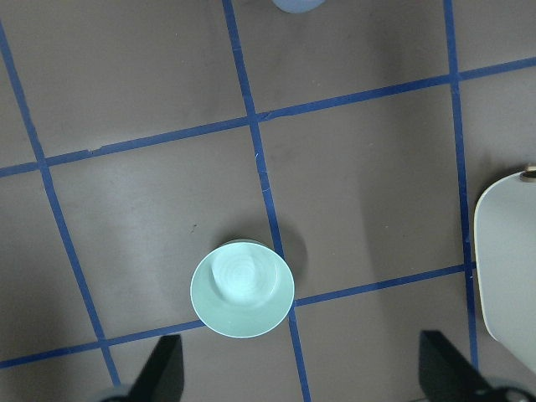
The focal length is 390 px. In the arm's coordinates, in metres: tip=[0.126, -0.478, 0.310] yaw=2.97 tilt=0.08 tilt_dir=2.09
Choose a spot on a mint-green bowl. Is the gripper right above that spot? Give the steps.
Mint-green bowl: pixel (243, 282)
Where the gripper would land: (266, 204)
Error right in the picture ≈ -0.032 m
Error up in the picture ≈ -0.098 m
Picture right, in the arm's axes = (cos(yaw), sin(yaw)) = (cos(2.97), sin(2.97)) = (-0.985, 0.171)
Picture up, in the arm's axes = (-sin(yaw), cos(yaw)) = (-0.171, -0.985)
Move = error right × picture right + error up × picture up = -0.032 × (-0.985, 0.171) + (-0.098) × (-0.171, -0.985) = (0.048, 0.091) m
New position = tip + move = (0.126, -0.478) + (0.048, 0.091) = (0.174, -0.387) m
Length of the move = √(0.048² + 0.091²) = 0.103 m
Lined up (within 0.02 m)? 0.103 ≥ 0.02, so no
